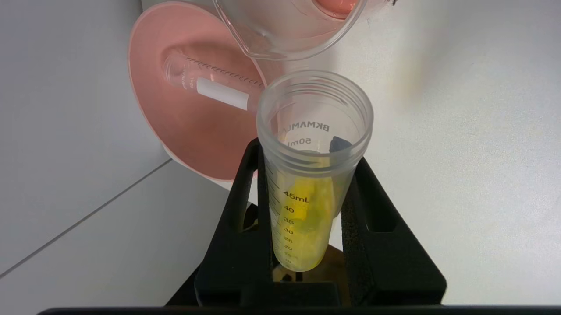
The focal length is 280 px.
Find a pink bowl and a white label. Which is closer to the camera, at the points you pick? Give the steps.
Pink bowl: pixel (203, 129), depth ≈ 29.6 cm
White label: pixel (211, 89), depth ≈ 24.3 cm
Compare the depths: 24.3 < 29.6
Answer: white label
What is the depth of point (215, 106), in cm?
29.9
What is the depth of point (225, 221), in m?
0.082
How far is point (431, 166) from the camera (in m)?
0.242
